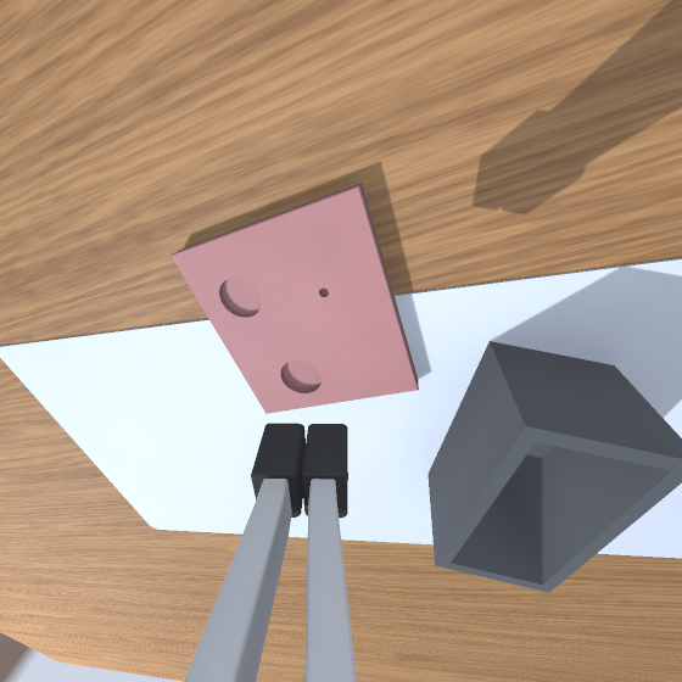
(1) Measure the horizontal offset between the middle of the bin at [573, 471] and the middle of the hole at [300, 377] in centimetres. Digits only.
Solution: 11.1
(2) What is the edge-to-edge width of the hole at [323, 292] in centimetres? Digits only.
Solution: 0.4
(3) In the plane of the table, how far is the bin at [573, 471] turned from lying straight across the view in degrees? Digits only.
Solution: 82
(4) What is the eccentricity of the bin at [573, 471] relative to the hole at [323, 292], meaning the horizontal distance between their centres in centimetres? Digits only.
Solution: 12.0
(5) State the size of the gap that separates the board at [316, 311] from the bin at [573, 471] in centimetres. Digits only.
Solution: 2.5
